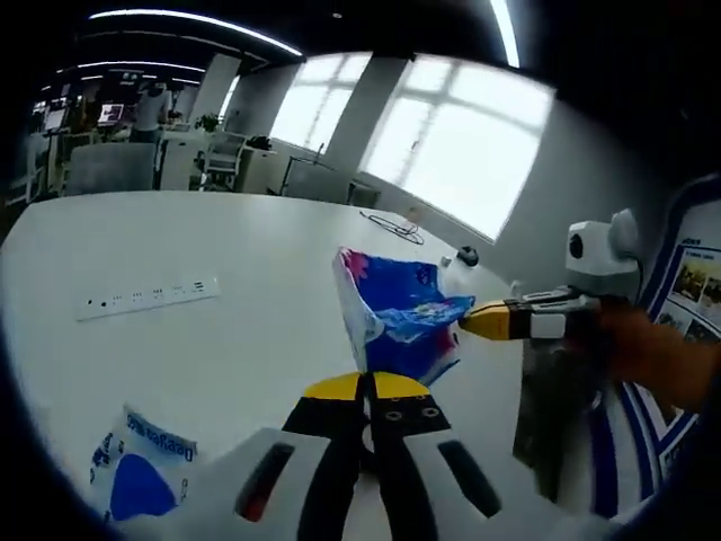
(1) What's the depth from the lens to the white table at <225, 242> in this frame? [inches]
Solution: Maybe 19.9 inches.
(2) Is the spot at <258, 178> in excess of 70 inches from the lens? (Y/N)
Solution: Y
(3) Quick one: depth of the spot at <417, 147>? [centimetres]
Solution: It's 224.2 centimetres away.
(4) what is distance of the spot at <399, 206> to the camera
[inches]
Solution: Around 95.3 inches.
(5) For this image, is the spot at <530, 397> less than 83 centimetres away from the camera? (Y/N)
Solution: N
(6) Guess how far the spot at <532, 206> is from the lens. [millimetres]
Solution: I'd say 1639 millimetres.
